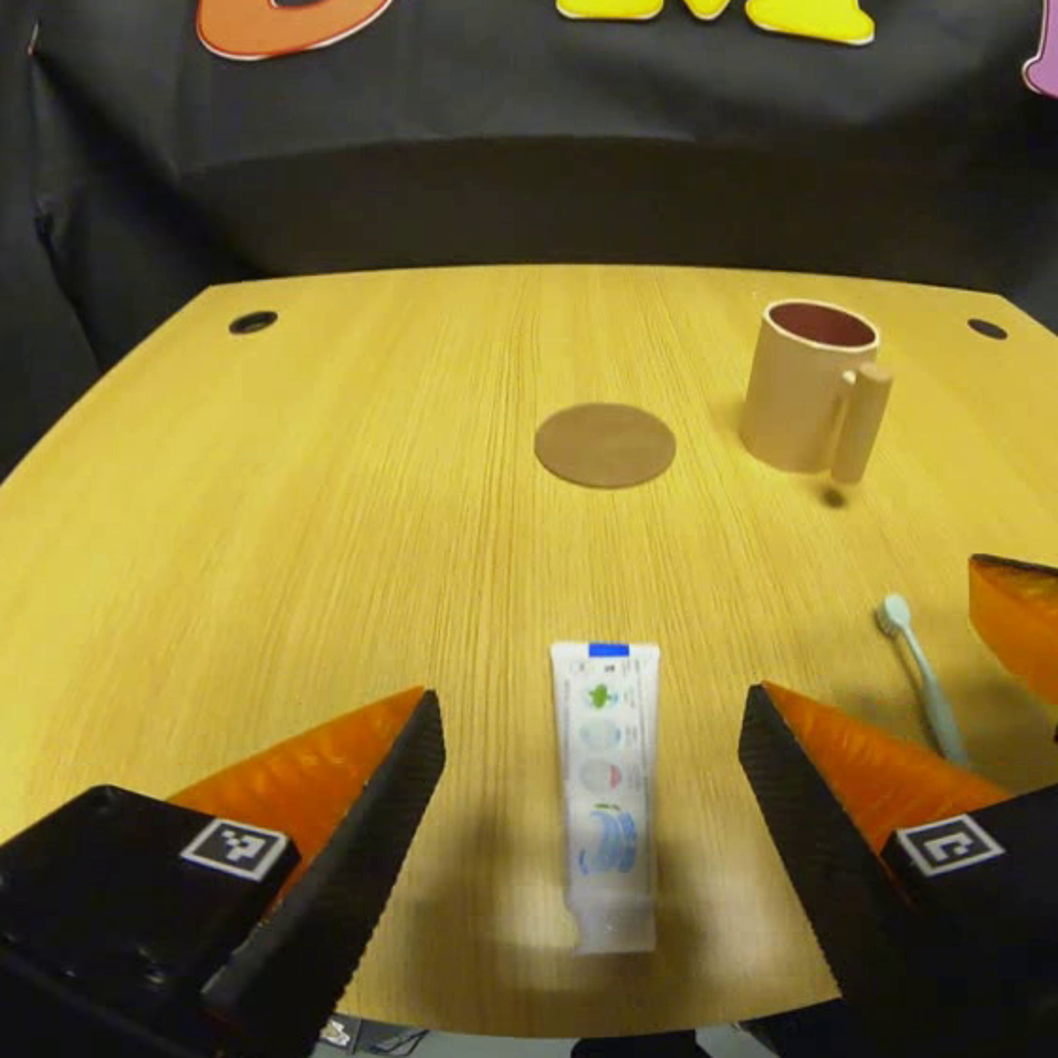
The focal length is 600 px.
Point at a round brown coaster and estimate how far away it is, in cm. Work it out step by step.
Pixel: (609, 444)
Endpoints: (535, 444), (675, 444)
Apparent span = 675 − 535 = 140 px
Real span ≈ 8.5 cm
Distance = focal length × real span / apparent span = 600 × 8.5 / 140 = 36.4 cm
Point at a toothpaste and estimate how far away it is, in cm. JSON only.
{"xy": [599, 667], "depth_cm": 23.6}
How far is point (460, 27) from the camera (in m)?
0.425
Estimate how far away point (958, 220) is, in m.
0.579
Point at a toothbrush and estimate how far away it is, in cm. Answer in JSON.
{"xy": [894, 620], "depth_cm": 25.3}
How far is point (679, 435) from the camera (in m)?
0.378
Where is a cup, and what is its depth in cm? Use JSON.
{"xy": [819, 384], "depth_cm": 30.9}
